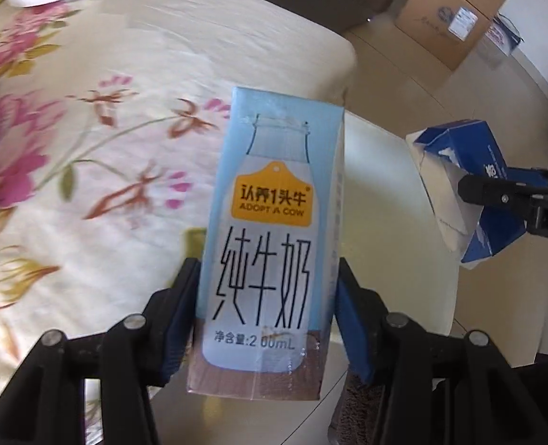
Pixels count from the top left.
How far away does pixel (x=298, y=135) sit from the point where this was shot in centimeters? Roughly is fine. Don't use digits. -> ten centimetres
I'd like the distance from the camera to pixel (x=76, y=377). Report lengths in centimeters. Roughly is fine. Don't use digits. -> six centimetres
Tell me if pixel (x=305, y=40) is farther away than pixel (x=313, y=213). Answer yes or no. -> yes
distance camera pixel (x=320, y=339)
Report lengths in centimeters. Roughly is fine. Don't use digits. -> nine centimetres
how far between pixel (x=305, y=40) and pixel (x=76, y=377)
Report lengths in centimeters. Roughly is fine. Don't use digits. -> thirty-one centimetres
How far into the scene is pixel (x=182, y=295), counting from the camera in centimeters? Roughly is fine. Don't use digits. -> nine centimetres
